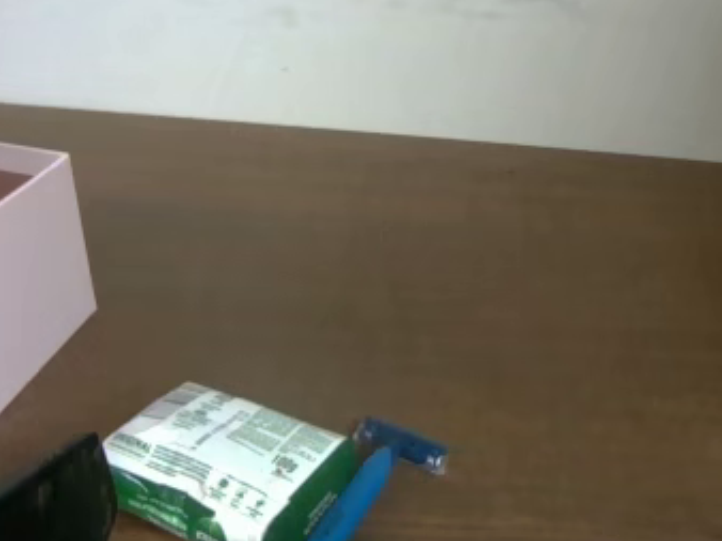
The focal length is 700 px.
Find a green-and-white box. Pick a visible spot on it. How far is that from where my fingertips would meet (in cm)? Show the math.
Where the fingertips would meet: pixel (440, 470), depth ≈ 9.5 cm
Green-and-white box: pixel (231, 473), depth ≈ 24.7 cm
Forward = object depth - fingertip depth = 24.7 - 9.5 = 15.2 cm
Right of the fingertips ≈ -7.5 cm
Down from the fingertips ≈ 5.8 cm
Straight-line distance = √(forward² + right² + down²) = √(15.2² + (-7.5)² + 5.8²) = 17.9 cm
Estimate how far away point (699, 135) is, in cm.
64.1
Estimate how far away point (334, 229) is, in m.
0.47
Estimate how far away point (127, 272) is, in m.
0.41
